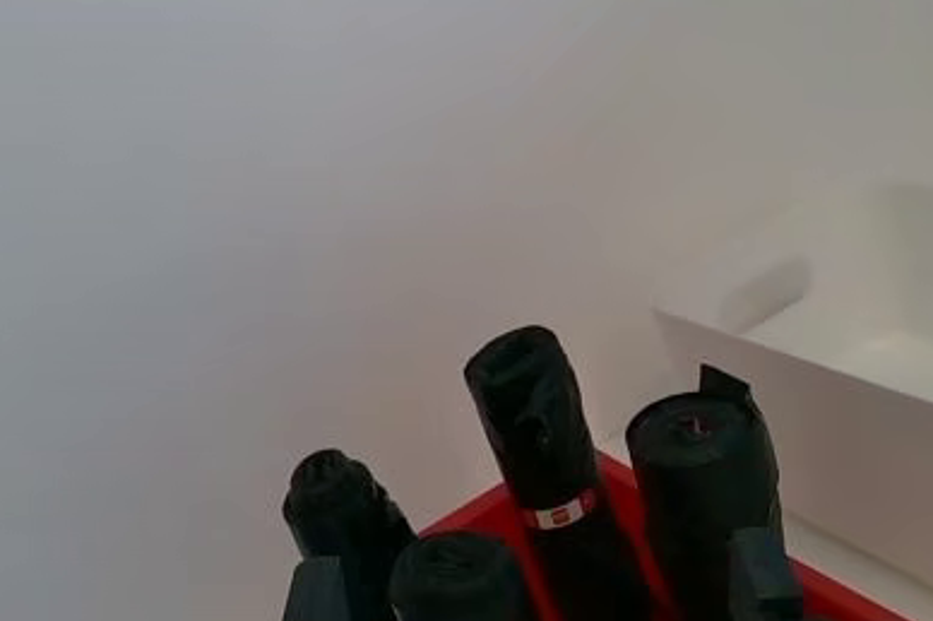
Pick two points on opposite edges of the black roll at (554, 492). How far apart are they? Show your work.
True span ~ 3.7 cm
Endpoints: (519, 506), (597, 476)
Span in pixels = sqrt((597 - 519)**2 + (506 - 476)**2) = 84 px
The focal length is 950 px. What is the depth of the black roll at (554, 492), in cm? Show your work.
Depth = focal length * true span / span in pixels = 950 * 3.7 / 84 = 41.8 cm
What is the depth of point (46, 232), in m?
0.45
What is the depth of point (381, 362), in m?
0.54
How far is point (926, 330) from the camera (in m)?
0.60
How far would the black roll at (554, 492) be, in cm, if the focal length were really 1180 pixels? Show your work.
Depth = focal length * true span / span in pixels = 1180 * 3.7 / 84 = 52.0 cm
